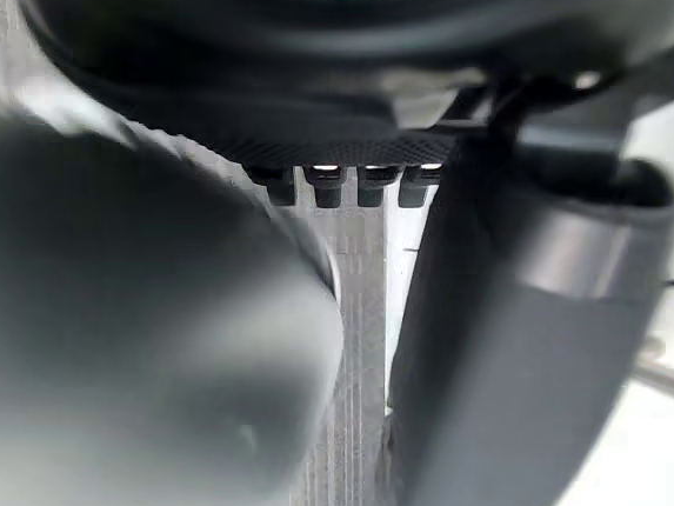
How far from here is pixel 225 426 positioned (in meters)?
0.071

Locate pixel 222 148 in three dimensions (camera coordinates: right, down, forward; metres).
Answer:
(-0.023, -0.021, 0.074)

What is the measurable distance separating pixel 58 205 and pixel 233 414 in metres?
0.074

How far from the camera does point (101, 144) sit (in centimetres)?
11.8

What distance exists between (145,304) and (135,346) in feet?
0.081

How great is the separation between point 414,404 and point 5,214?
0.106 meters

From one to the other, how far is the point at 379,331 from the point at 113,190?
0.586 meters

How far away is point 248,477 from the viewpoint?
0.235ft

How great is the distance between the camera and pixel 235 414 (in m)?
0.074

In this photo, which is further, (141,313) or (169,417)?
(141,313)

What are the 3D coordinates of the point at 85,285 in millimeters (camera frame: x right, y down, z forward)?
(-61, 8, 86)

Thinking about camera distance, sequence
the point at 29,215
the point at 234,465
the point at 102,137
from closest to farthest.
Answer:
the point at 234,465, the point at 29,215, the point at 102,137

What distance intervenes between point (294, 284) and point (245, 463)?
5.0cm

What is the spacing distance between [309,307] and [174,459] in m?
0.055

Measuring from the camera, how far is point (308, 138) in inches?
2.56

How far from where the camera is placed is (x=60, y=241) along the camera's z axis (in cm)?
8.9

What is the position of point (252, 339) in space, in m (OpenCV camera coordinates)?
(-0.021, 0.022, 0.088)

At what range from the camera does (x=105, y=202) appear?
104 mm

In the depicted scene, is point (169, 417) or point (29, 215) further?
point (29, 215)

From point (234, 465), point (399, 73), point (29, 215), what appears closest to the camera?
point (399, 73)

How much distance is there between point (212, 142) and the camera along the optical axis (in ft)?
0.233

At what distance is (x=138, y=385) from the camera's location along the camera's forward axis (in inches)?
2.55

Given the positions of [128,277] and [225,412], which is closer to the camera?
[225,412]
